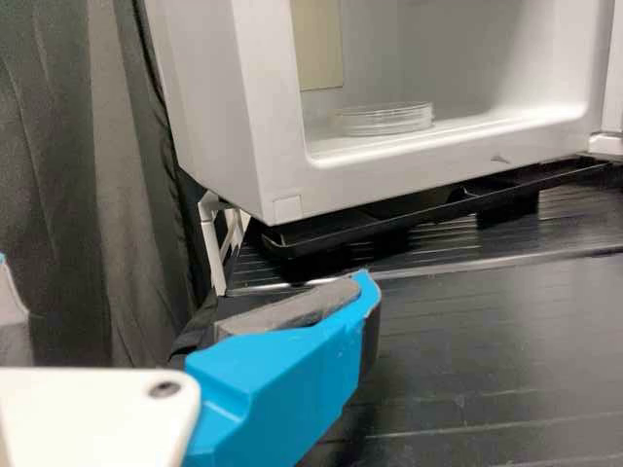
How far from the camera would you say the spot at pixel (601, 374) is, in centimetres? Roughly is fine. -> The spot at pixel (601, 374) is at a depth of 17 centimetres.
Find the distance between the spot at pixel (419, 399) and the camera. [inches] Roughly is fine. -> The spot at pixel (419, 399) sits 7 inches from the camera.
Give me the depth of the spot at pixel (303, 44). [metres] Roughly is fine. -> The distance between the lens and the spot at pixel (303, 44) is 0.54 metres.
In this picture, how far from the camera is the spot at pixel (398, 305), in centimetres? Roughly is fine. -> From the lens, the spot at pixel (398, 305) is about 24 centimetres away.
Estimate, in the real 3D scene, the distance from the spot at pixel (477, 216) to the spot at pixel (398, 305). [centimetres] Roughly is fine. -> The spot at pixel (477, 216) and the spot at pixel (398, 305) are 16 centimetres apart.
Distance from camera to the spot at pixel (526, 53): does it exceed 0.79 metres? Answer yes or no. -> no
